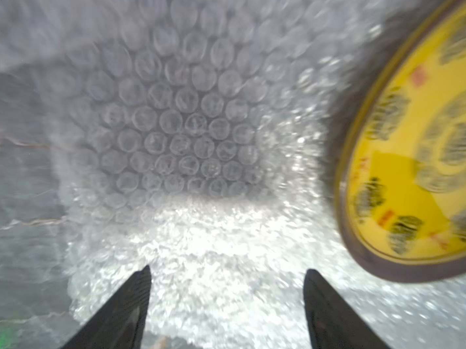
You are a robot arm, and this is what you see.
which way do i move the gripper sideways to get away from the wrap located at (175, 128)? right
Judging by the photo, is the plate located at (447, 142) more to the left or more to the right than the wrap located at (175, 128)? right
Which vertical direction in the frame moves the gripper away from the wrap located at (175, 128)? down
